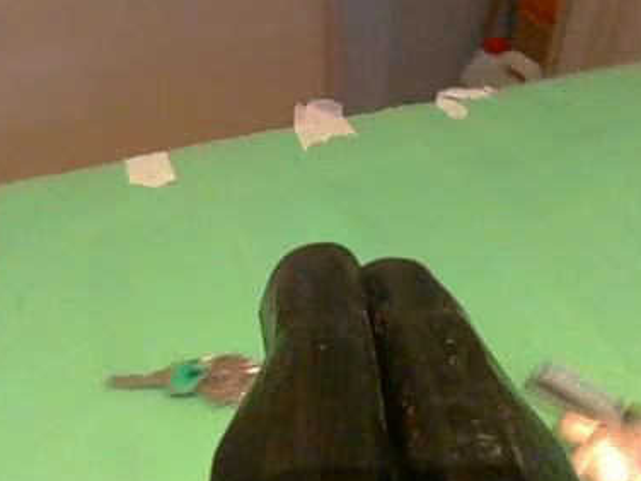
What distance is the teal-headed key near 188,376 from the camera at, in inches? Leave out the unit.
13.3
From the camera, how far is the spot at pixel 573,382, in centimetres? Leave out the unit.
32.9
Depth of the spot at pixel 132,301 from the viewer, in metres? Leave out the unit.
0.383
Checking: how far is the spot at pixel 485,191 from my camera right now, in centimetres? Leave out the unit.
47.0
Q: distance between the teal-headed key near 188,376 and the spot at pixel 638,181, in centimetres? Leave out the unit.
33.6
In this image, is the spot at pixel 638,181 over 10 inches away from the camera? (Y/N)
Y
